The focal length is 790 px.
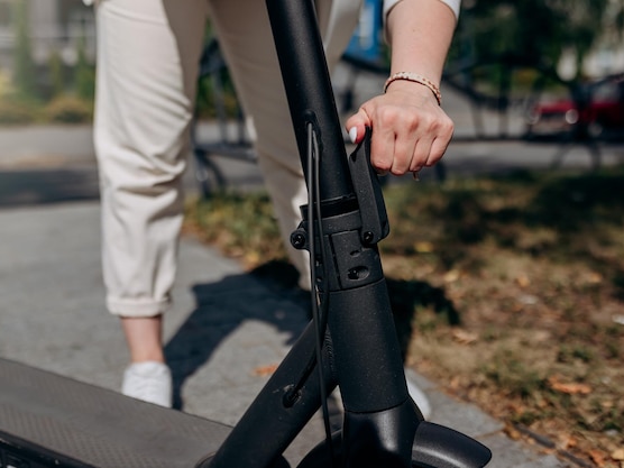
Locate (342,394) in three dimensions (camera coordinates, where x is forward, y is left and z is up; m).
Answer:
(1.25, -0.05, -0.25)

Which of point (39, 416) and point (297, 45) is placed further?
point (39, 416)

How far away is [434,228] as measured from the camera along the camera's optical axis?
4.47m

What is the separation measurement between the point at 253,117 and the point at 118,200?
454 millimetres

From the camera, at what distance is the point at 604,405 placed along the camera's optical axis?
2127 mm

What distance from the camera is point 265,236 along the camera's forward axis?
418 cm

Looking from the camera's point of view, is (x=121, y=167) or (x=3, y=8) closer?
(x=121, y=167)

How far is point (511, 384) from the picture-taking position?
227cm

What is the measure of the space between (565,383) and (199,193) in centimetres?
406

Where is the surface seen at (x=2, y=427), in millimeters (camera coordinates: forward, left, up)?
(1671, 647, -404)

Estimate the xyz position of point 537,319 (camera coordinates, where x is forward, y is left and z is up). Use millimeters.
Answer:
(2944, -838, -318)

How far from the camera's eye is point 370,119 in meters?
1.19

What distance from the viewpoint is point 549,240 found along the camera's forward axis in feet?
13.5

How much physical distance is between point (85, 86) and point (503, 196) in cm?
1774

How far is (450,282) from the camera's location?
3403mm

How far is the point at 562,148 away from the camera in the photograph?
7.01 metres

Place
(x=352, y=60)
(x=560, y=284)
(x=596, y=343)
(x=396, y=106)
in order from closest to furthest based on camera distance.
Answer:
(x=396, y=106)
(x=596, y=343)
(x=560, y=284)
(x=352, y=60)

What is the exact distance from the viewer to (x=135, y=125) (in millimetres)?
1976

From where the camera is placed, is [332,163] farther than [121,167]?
No

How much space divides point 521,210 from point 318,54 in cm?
387

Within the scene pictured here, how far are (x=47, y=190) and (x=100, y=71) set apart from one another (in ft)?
18.1

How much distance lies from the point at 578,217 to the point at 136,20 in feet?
11.2

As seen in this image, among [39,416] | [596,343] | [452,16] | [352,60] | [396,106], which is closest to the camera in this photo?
[396,106]
